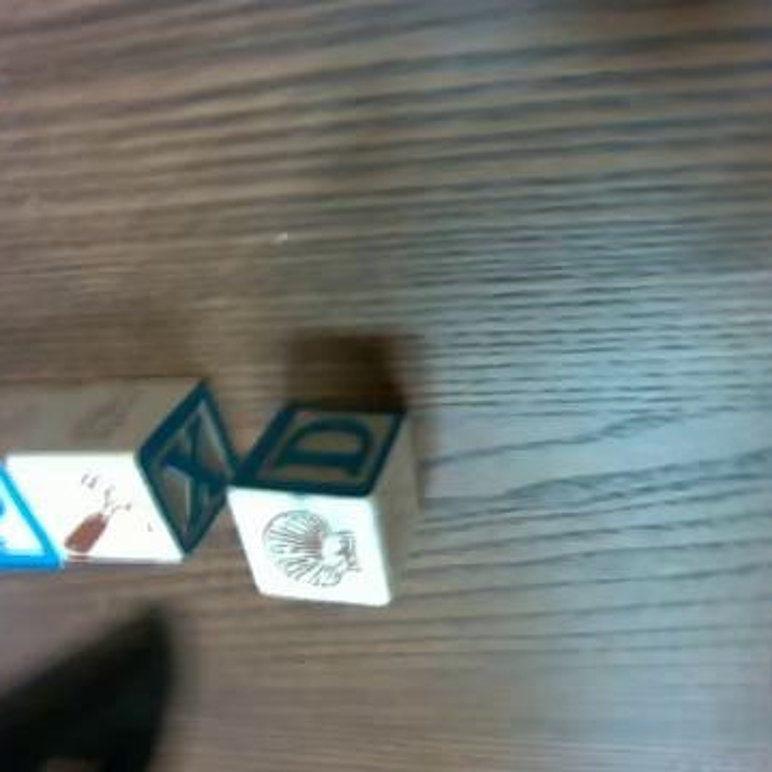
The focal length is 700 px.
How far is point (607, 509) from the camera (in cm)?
16.1
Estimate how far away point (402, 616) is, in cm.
19.4
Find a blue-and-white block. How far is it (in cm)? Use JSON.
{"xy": [76, 472], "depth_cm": 13.9}
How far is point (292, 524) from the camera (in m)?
0.137
